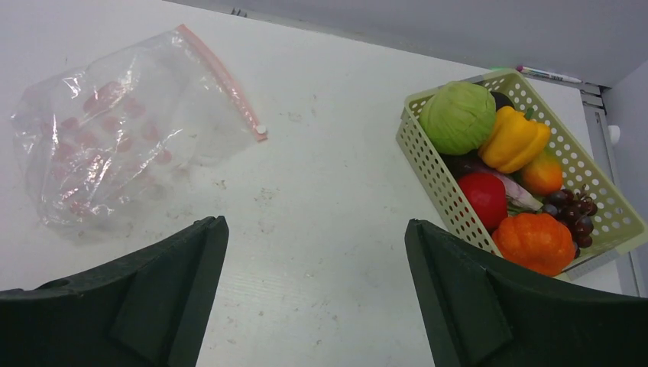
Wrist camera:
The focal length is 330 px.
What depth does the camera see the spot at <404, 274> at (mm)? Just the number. 442
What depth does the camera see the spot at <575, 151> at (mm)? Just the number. 464
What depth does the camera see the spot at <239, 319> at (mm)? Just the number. 401
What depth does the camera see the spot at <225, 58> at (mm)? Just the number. 585
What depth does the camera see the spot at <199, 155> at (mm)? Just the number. 495
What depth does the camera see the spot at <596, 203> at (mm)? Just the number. 454
